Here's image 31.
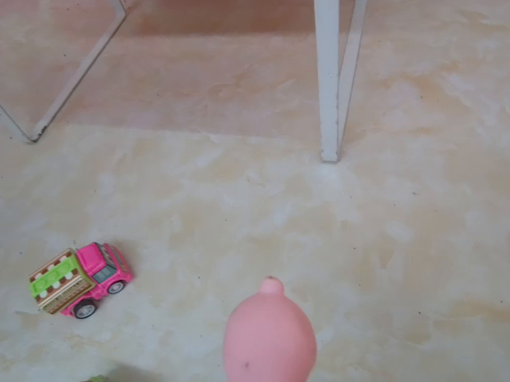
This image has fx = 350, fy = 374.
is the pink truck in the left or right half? left
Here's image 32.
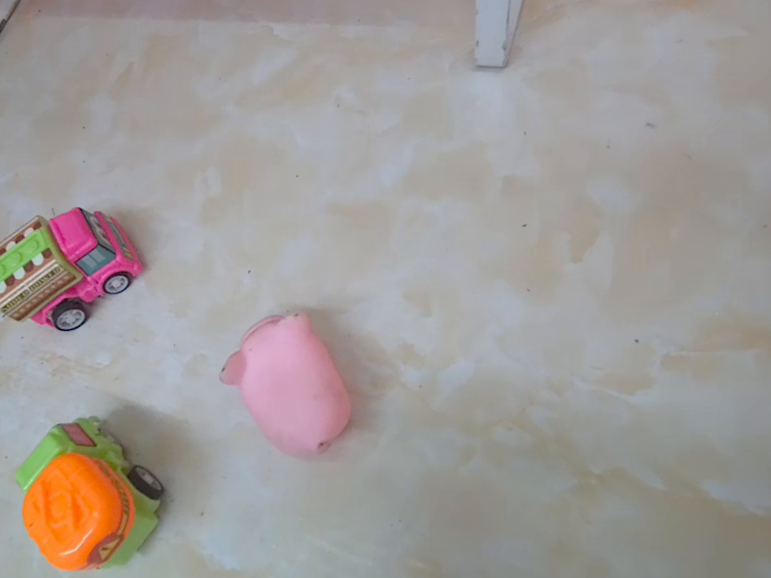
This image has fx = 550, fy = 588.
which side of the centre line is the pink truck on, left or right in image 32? left
